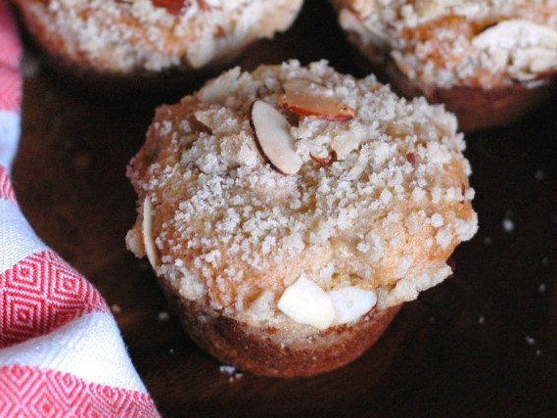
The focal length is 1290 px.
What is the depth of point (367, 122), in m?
0.287
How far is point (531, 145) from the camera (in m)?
0.351
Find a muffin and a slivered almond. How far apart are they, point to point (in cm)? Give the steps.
Muffin: at (297, 213), depth ≈ 27.3 cm
Slivered almond: at (316, 107), depth ≈ 28.3 cm
Difference in the image plane ≈ 2.3 cm
Depth difference = 28.3 - 27.3 = 1.0 cm
Straight-line distance = √(difference in the image plane² + depth difference²) = √(2.3² + 1.0²) = 2.5 cm
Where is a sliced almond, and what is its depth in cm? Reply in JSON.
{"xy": [517, 35], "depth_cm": 31.5}
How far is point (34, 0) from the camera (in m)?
0.324
